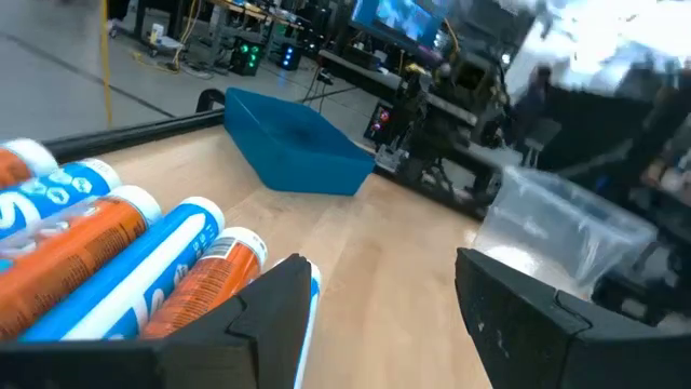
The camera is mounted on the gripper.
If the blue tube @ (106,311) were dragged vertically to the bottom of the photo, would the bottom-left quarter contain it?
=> yes
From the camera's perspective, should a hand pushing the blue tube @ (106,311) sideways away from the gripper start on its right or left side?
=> right
